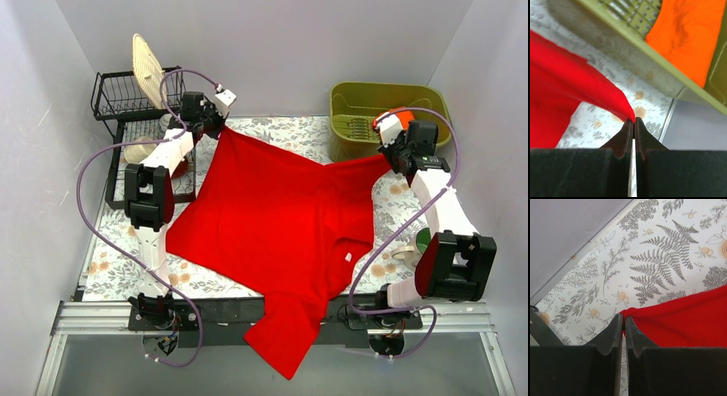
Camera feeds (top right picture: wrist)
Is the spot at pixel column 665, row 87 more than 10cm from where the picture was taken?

Yes

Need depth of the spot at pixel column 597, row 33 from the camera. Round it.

About 20cm

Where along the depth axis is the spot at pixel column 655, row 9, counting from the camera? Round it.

About 33cm

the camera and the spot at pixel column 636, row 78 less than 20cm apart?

No

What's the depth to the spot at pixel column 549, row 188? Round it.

About 3cm

